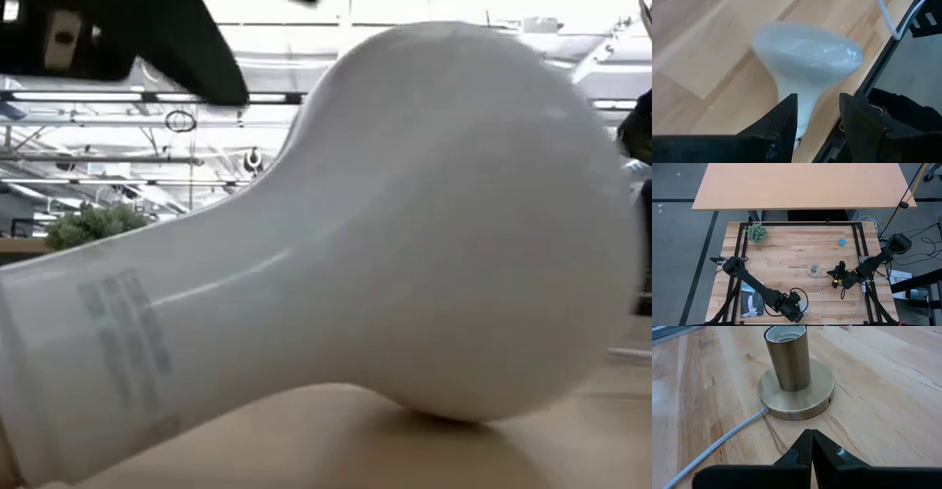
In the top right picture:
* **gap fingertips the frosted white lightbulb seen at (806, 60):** 7.6 cm.
